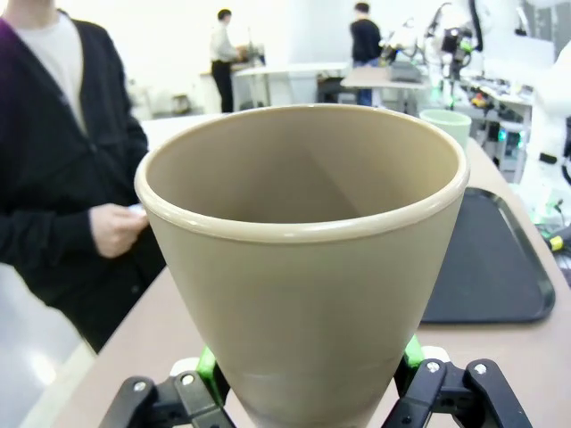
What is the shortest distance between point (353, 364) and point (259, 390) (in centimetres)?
3.1

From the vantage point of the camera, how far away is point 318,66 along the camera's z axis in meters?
3.173

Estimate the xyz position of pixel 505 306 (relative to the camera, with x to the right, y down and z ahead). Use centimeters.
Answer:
(26.9, 10.6, 32.4)

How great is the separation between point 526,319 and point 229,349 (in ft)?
1.216

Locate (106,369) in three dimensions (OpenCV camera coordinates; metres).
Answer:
(-0.205, 0.173, 0.308)

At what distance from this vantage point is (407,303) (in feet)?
0.224

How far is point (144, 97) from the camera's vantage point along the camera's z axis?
469.1cm

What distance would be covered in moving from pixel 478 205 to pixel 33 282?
81.3 cm

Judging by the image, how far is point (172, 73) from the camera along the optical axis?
4576mm

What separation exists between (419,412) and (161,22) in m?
5.400

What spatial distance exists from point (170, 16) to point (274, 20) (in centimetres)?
198.8

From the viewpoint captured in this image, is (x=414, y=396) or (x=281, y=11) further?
(x=281, y=11)

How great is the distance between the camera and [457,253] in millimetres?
423

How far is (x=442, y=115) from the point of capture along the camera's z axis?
19.68 inches

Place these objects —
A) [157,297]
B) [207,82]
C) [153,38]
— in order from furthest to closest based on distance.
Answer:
1. [153,38]
2. [207,82]
3. [157,297]

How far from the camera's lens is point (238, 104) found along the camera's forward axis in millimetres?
3814

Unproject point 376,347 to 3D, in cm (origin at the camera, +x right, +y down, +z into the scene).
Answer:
(2.2, 3.1, 7.4)

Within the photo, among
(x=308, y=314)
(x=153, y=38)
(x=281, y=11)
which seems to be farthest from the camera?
(x=153, y=38)

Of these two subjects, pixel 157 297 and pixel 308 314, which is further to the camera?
pixel 157 297

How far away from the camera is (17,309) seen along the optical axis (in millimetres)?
1455

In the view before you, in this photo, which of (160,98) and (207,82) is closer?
(207,82)

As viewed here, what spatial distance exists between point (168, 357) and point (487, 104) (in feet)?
7.672

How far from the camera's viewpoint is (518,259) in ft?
1.278
